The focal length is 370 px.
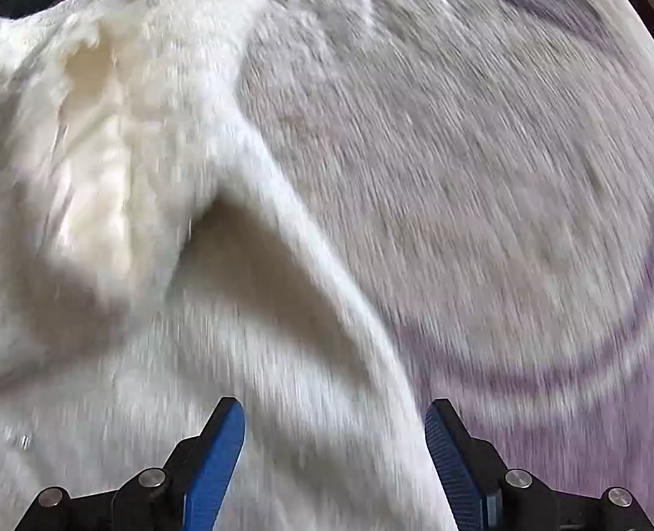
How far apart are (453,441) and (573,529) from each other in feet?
0.133

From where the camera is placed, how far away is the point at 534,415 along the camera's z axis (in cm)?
15.2

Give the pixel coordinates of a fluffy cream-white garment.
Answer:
(109, 275)

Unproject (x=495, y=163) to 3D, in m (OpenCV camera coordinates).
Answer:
(0.083, -0.053, 0.166)

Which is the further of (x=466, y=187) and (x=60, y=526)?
(x=466, y=187)

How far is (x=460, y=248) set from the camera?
0.162m

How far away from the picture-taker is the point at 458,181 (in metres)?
0.165

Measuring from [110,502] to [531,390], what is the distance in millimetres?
178

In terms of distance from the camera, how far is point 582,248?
0.161 m

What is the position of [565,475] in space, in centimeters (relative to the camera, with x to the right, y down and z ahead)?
(13.1, 10.9, 14.5)

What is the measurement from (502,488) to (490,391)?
0.100 m

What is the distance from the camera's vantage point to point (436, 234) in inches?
6.40

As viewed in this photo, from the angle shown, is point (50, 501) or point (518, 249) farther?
point (518, 249)

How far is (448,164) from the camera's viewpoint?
6.55 inches

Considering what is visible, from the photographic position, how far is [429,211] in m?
0.164

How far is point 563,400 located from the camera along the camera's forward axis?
0.152m

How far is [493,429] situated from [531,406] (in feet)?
0.078
